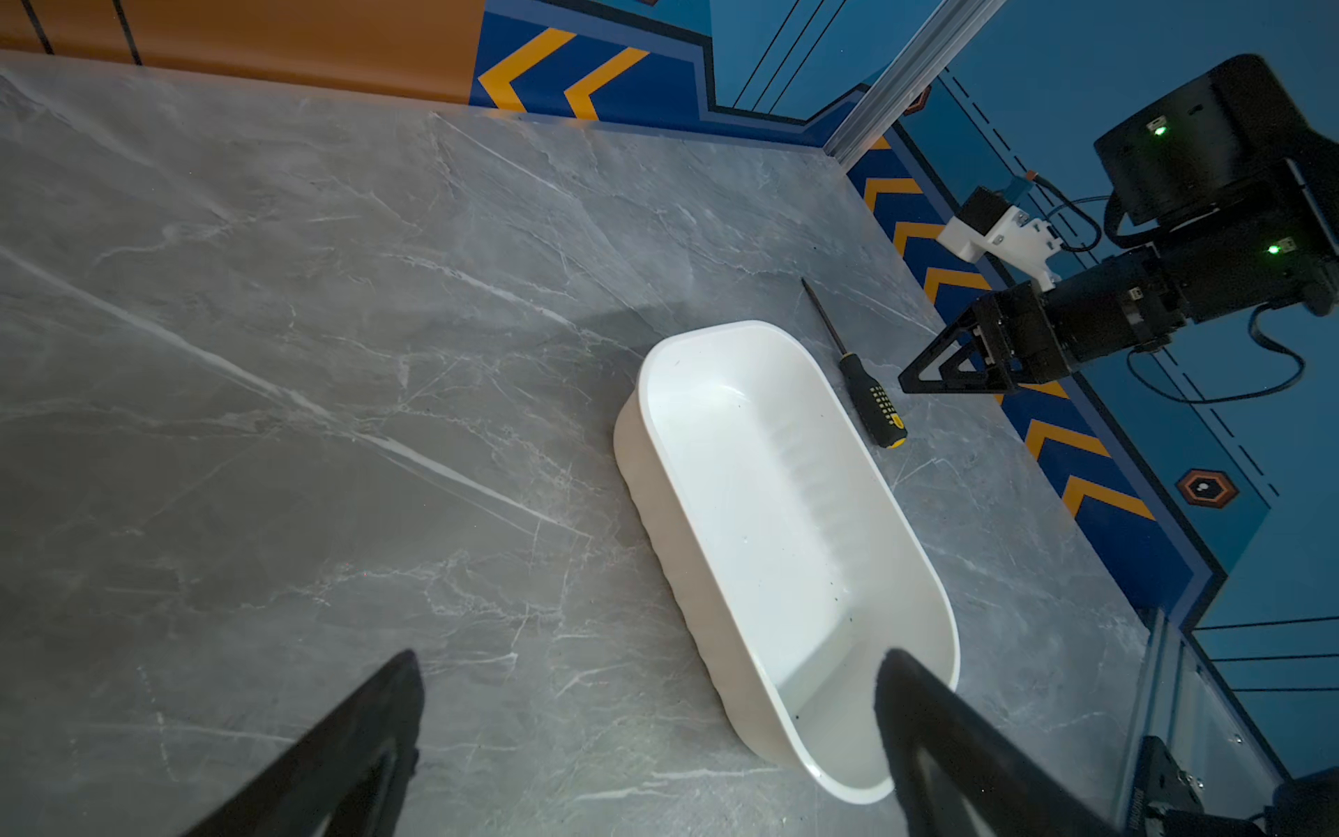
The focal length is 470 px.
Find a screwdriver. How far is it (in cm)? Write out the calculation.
Position in the image: (876, 411)
Edges: (801, 279), (896, 447)
Size in the image = √((896 − 801)² + (447 − 279)²) = 193 px
Actual size ≈ 19.2 cm
Depth = focal length × actual size ÷ size in the image = 470 × 19.2 ÷ 193 = 46.8 cm
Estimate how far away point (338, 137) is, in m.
0.307
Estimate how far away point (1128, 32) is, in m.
0.524
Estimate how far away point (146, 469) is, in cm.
19.5
